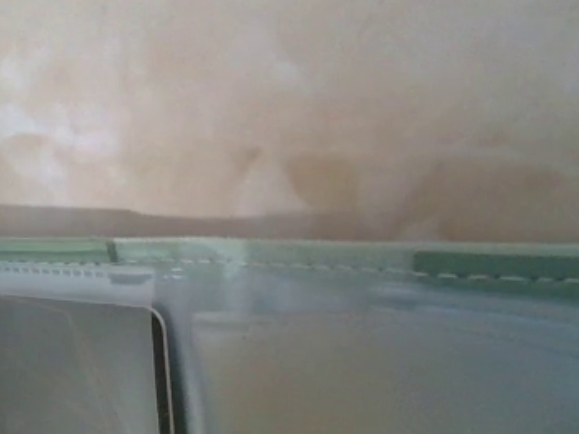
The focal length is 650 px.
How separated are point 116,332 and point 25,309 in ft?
0.067

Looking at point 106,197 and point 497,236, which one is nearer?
point 497,236

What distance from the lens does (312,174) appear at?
8.3 cm

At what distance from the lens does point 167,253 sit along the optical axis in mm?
93

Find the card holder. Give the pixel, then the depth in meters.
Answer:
(437, 378), 0.077 meters

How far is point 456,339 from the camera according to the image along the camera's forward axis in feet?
0.249

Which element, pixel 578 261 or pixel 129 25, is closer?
pixel 578 261

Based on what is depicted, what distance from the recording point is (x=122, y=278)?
0.096m

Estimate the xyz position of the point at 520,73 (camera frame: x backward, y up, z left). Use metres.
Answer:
(-0.071, 0.015, -0.024)

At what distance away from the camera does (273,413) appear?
0.086 m

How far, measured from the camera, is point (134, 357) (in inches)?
3.77

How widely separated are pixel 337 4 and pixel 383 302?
36 millimetres

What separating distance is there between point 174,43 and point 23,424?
0.232 feet

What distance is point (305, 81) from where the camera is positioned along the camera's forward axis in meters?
0.082

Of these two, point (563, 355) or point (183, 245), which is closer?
point (563, 355)

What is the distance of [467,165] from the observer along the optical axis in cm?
7.5

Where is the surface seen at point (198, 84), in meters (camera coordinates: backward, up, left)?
(-0.089, 0.018, 0.012)
